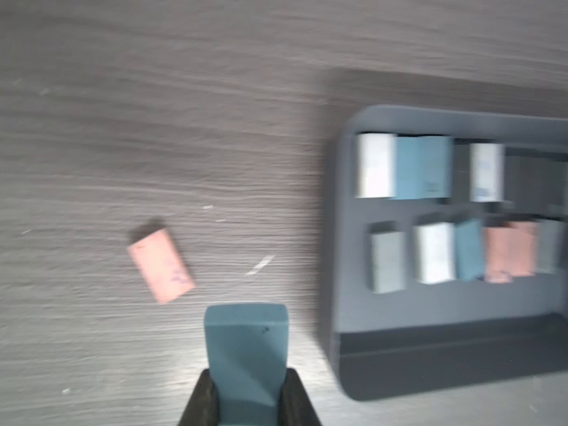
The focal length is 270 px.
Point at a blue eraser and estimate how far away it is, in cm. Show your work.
Location: (469, 249)
Opposite edges: (466, 220), (471, 280)
Apparent size = √((471 − 466)² + (280 − 220)²) = 60 px
Actual size ≈ 4.7 cm
Depth = focal length × actual size / apparent size = 270 × 4.7 / 60 = 21.1 cm
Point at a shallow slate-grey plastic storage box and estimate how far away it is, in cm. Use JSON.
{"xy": [427, 337], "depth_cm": 24.0}
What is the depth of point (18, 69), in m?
0.17
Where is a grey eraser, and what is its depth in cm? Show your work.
Location: (389, 275)
Opposite edges: (388, 232), (389, 292)
Apparent size = √((389 − 388)² + (292 − 232)²) = 60 px
Actual size ≈ 4.5 cm
Depth = focal length × actual size / apparent size = 270 × 4.5 / 60 = 20.2 cm
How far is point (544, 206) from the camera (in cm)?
23.5
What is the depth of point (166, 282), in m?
0.19
